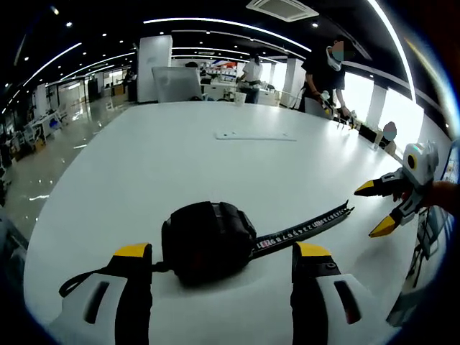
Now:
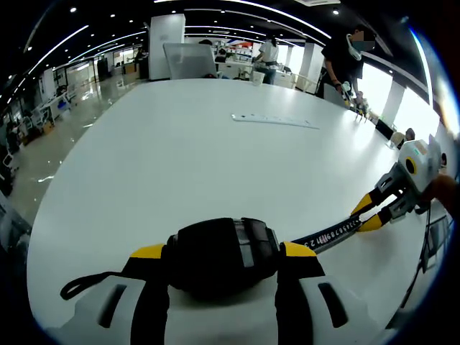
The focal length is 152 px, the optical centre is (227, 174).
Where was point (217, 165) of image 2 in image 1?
[203, 179]
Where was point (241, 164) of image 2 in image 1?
[225, 176]
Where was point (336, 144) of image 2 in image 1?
[317, 152]
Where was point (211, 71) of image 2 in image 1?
[197, 93]
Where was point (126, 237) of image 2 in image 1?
[122, 243]
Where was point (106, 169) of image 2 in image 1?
[101, 184]
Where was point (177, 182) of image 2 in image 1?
[168, 194]
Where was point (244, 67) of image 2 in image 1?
[228, 88]
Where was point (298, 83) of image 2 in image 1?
[282, 99]
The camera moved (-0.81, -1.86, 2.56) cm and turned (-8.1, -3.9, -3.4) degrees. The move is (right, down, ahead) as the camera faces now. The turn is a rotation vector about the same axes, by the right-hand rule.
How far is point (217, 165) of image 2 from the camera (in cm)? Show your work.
Match in image 1: (203, 179)
Lens distortion: small
Without the rotation = (203, 179) rotated by (8.1, 3.9, 3.4) degrees = (214, 156)
Shift in y = 156 − 165 = -9 px, too small to triangulate
Depth ≈ 25.5 cm
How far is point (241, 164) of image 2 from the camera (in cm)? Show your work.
Match in image 1: (225, 176)
Lens distortion: small
Without the rotation = (225, 176) rotated by (8.1, 3.9, 3.4) degrees = (236, 155)
Shift in y = 155 − 164 = -9 px, too small to triangulate
Depth ≈ 26.5 cm
